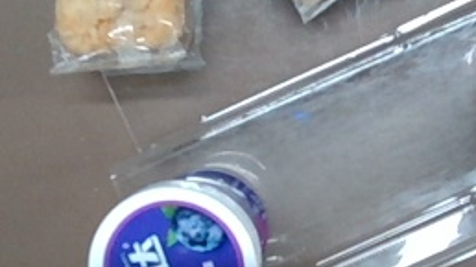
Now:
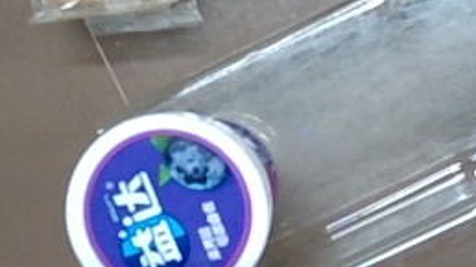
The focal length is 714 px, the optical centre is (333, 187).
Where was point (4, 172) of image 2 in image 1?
[21, 197]
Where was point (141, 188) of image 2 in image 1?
[152, 249]
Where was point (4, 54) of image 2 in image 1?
[24, 90]
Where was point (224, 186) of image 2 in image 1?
[221, 249]
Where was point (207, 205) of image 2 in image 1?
[207, 264]
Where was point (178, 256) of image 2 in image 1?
out of view
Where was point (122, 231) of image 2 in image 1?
out of view
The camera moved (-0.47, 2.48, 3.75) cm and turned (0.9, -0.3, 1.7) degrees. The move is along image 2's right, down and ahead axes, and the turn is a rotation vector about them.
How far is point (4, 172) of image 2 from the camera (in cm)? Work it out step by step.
Match in image 1: (21, 197)
Lens distortion: small
With the camera's turn undone = (21, 197) rotated by (-0.9, 0.3, -1.7) degrees = (26, 217)
Parallax in y = 217 - 172 = 45 px
Pixels from centre = 217 - 187 = 30 px
Depth = (focal length × move down - pixels from centre × move ahead) / parallax = (714 × 2.48 - 30 × 3.75) / 45 = (1770.72 - 112.5) / 45 = 1658.22 / 45 = 36.8 cm
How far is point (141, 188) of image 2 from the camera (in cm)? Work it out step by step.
Match in image 1: (152, 249)
Lens distortion: small
With the camera's turn undone = (152, 249) rotated by (-0.9, 0.3, -1.7) degrees = (158, 266)
Parallax in y = 266 - 188 = 78 px
Pixels from centre = 266 - 187 = 79 px
Depth = (focal length × move down - pixels from centre × move ahead) / parallax = (714 × 2.48 - 79 × 3.75) / 78 = (1770.72 - 296.25) / 78 = 1474.47 / 78 = 18.9 cm
